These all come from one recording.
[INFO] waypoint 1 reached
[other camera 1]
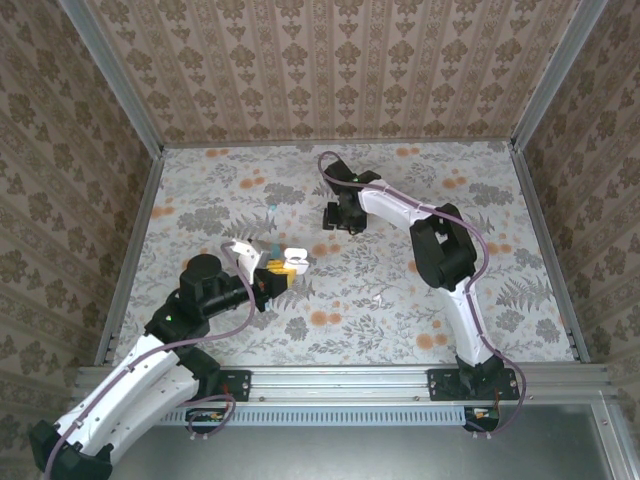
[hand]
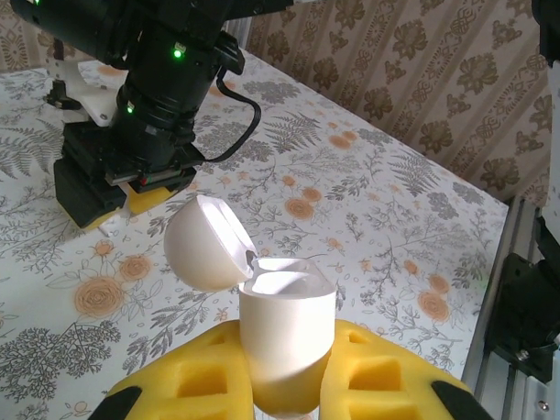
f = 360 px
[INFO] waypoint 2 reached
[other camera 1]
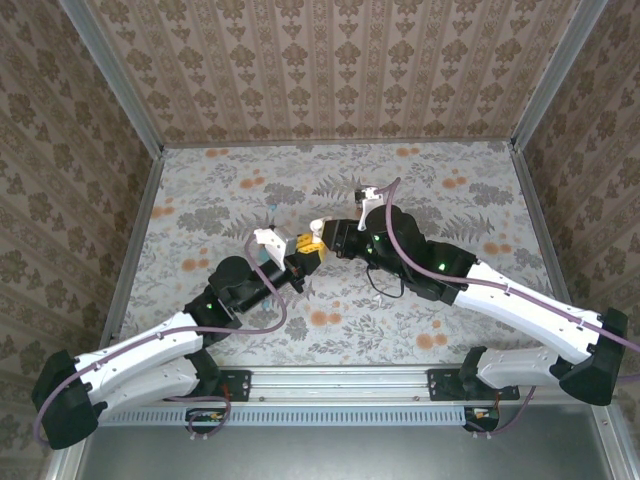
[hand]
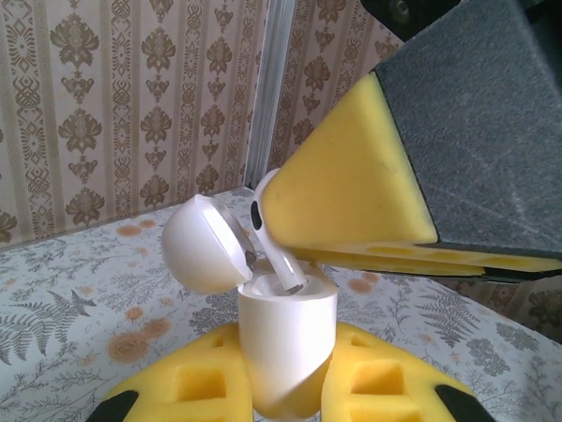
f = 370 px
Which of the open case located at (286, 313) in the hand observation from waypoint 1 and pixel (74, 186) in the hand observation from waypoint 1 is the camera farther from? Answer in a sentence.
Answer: Depth comparison of the open case located at (286, 313) in the hand observation from waypoint 1 and pixel (74, 186) in the hand observation from waypoint 1: the farther is pixel (74, 186) in the hand observation from waypoint 1.
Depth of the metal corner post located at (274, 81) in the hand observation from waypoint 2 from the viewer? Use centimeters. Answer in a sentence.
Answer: The scene depth at the metal corner post located at (274, 81) in the hand observation from waypoint 2 is 85 cm.
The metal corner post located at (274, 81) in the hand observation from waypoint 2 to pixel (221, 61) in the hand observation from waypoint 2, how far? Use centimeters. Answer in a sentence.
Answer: The distance from the metal corner post located at (274, 81) in the hand observation from waypoint 2 to pixel (221, 61) in the hand observation from waypoint 2 is 14 cm.
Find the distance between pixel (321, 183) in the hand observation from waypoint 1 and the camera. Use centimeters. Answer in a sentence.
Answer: Measured from the camera, pixel (321, 183) in the hand observation from waypoint 1 is 53 cm away.
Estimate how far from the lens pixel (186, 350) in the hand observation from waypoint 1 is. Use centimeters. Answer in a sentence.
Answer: Pixel (186, 350) in the hand observation from waypoint 1 is at a depth of 7 cm.
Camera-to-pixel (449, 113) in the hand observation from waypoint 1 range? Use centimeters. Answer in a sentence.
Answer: Looking through the camera, pixel (449, 113) in the hand observation from waypoint 1 is about 70 cm away.
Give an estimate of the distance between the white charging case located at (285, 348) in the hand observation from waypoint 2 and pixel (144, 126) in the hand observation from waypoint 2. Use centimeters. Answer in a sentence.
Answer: The 3D distance between the white charging case located at (285, 348) in the hand observation from waypoint 2 and pixel (144, 126) in the hand observation from waypoint 2 comes to 68 cm.
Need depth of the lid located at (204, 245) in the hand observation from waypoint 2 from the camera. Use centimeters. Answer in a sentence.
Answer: Looking through the camera, the lid located at (204, 245) in the hand observation from waypoint 2 is about 7 cm away.
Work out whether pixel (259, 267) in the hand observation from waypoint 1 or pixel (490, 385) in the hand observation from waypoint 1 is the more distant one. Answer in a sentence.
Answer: Depth comparison of pixel (259, 267) in the hand observation from waypoint 1 and pixel (490, 385) in the hand observation from waypoint 1: the farther is pixel (490, 385) in the hand observation from waypoint 1.
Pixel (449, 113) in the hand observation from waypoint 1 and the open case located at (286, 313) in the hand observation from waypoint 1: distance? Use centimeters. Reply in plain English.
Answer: Straight-line distance, pixel (449, 113) in the hand observation from waypoint 1 to the open case located at (286, 313) in the hand observation from waypoint 1: 74 cm.
